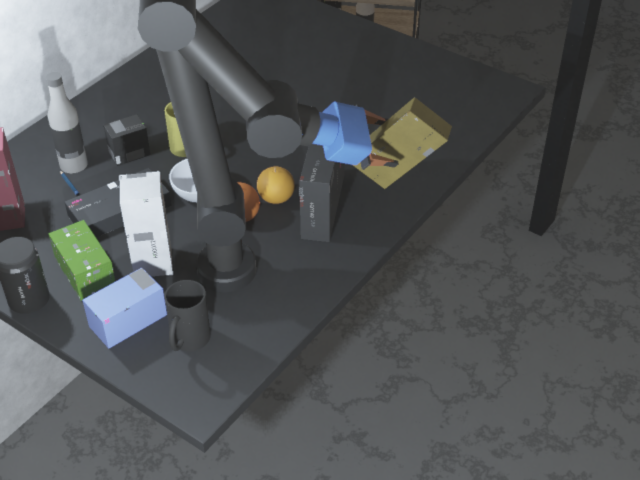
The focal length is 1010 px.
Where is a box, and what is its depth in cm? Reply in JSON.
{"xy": [82, 259], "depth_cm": 188.7}
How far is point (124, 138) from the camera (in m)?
2.15
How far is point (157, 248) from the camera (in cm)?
190.1
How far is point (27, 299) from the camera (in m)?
1.85
